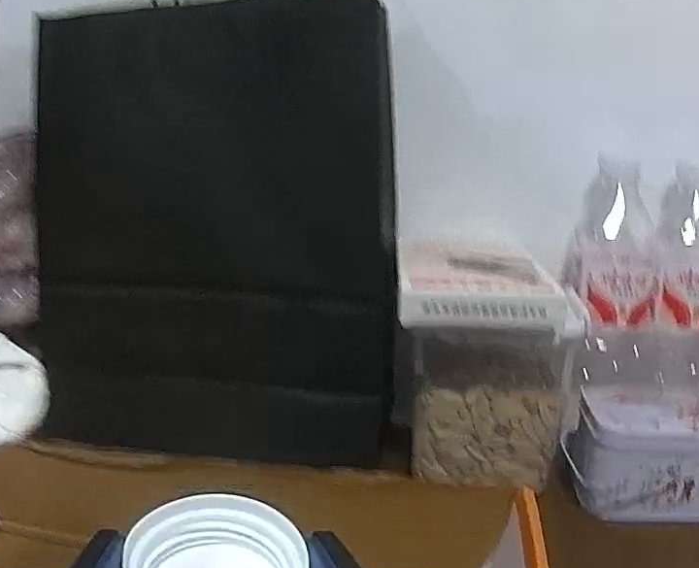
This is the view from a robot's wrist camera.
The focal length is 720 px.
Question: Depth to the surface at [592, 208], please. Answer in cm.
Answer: Looks like 52.9cm.

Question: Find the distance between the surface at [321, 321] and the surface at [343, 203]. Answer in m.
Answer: Straight line: 0.078m.

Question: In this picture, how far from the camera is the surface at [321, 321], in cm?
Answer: 46.9cm from the camera.

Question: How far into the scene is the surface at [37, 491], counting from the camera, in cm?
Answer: Close to 38.2cm.

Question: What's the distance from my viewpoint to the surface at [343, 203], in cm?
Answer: The surface at [343, 203] sits about 44.8cm away.

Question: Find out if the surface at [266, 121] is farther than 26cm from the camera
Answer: yes

